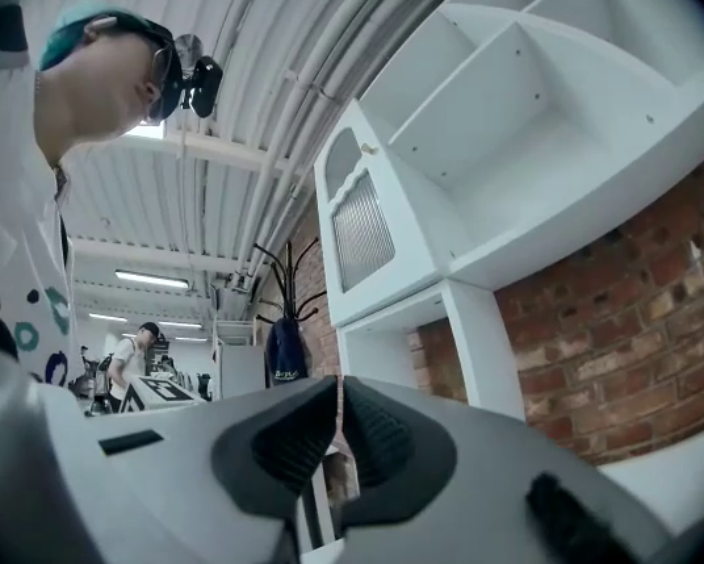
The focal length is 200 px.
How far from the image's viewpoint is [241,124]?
47.84 inches

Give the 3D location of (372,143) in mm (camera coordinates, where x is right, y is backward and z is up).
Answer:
(51, -404, 319)

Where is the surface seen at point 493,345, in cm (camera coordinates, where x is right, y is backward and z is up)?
(23.5, -28.7, -10.5)

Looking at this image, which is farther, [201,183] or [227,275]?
[227,275]

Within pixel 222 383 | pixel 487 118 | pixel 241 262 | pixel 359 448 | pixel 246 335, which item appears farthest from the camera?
pixel 246 335

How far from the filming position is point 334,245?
51.3cm

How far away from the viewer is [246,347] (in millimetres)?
2079

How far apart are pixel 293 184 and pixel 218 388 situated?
85.60 inches

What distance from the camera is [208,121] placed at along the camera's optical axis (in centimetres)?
109.3

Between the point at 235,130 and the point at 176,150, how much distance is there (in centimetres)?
51.1

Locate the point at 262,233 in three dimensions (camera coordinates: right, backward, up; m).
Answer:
(-0.934, -1.909, 0.507)

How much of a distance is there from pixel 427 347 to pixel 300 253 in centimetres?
135.1

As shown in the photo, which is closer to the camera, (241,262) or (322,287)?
(322,287)

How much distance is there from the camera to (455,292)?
0.267m

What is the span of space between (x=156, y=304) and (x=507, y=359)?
6112 mm

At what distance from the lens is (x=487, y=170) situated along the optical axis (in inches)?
16.56

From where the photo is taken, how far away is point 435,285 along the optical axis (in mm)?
278

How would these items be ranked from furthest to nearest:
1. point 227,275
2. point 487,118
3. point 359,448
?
point 227,275 → point 487,118 → point 359,448

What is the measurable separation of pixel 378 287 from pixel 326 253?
0.238 metres

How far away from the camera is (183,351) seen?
4.759 meters

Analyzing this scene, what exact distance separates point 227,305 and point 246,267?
6.177ft

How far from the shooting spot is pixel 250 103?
3.555 ft

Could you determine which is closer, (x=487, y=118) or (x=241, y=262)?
(x=487, y=118)
